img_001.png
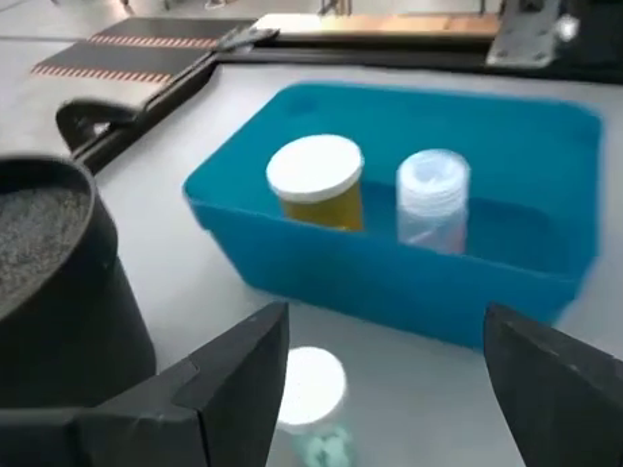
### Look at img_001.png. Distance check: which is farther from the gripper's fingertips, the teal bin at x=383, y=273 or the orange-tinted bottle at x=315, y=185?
the orange-tinted bottle

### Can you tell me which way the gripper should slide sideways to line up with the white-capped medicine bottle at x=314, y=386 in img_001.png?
left

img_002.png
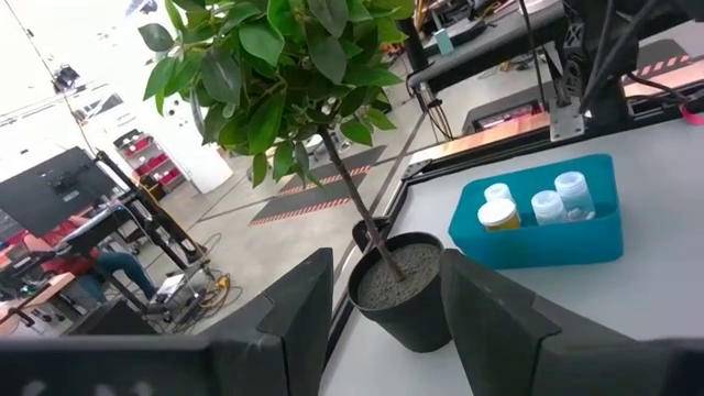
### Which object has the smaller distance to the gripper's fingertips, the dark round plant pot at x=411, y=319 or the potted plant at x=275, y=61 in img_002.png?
the potted plant

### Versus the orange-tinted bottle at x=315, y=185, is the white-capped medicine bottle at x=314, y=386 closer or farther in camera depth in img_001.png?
closer

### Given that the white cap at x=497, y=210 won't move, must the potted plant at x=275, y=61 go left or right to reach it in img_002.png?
right

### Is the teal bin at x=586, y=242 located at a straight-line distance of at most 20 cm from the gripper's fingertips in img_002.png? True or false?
false

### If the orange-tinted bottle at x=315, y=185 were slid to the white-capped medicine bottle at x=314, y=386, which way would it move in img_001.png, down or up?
down

